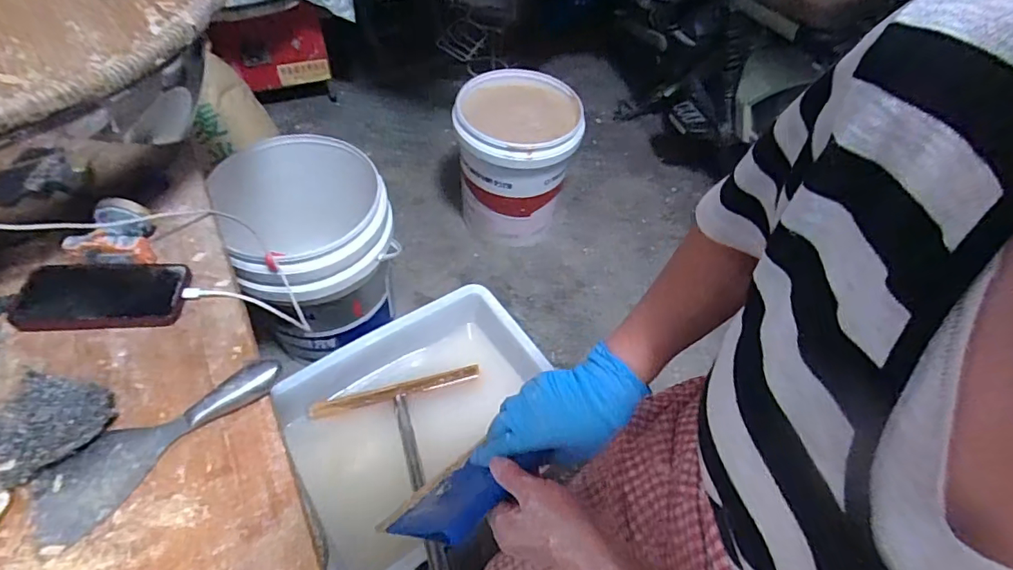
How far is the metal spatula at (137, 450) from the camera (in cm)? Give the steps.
Edges: (32, 525), (277, 361)
Actual size ≈ 26.8 cm
Size in pixels = sqrt((277 - 32)^2 + (525 - 361)^2) = 295 px
Focal length ≈ 500 px
Distance from the camera = focal length * actual size / size in pixels = 500 * 26.8 / 295 = 45.4 cm
